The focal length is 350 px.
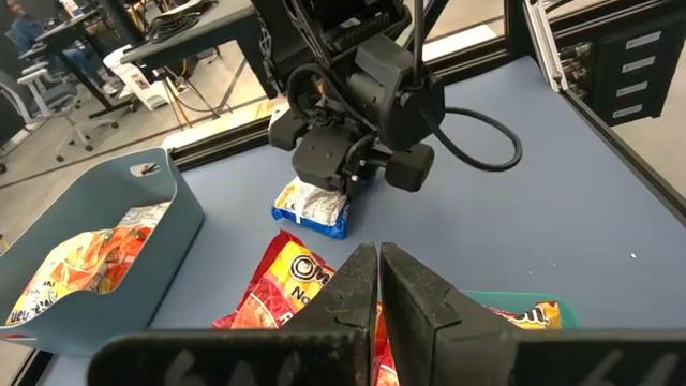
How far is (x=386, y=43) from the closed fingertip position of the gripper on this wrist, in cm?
20.3

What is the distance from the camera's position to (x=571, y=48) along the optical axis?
1.892 feet

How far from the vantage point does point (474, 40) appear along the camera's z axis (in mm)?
658

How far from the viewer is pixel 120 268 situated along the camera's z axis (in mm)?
416

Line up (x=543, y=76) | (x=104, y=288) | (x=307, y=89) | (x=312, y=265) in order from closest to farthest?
(x=312, y=265) → (x=307, y=89) → (x=104, y=288) → (x=543, y=76)

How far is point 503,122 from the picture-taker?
18.48 inches

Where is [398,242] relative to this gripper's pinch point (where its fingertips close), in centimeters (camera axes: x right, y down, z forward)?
(4.8, 3.3, 28.0)

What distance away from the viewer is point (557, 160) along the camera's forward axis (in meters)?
0.394

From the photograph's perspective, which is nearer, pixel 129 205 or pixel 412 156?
pixel 412 156

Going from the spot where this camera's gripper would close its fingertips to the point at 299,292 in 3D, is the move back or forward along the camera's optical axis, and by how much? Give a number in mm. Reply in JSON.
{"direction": "forward", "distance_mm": 142}

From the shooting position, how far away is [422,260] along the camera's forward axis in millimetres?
363

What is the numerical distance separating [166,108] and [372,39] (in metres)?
3.791

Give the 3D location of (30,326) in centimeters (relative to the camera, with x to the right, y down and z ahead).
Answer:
(-31.1, 12.8, 33.9)

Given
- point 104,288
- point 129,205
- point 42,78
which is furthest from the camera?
point 42,78

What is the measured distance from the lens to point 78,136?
3.755 m

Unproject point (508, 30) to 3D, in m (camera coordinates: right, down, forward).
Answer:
(0.249, -0.254, 0.528)

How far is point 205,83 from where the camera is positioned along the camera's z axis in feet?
11.902

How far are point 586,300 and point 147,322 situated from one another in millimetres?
473

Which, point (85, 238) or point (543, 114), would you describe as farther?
point (543, 114)

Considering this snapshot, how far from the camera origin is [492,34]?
642mm

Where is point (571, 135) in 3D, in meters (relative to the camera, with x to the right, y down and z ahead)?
(0.272, -0.073, 0.415)

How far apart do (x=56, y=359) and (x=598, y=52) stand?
927mm

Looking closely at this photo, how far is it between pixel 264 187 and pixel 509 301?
41.1 centimetres

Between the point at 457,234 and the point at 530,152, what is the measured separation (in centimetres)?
14.6

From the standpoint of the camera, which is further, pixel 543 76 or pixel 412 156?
pixel 543 76

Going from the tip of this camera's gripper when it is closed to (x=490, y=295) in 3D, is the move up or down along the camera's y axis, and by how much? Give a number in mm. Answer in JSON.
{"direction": "down", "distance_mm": 52}

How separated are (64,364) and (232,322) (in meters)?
0.362
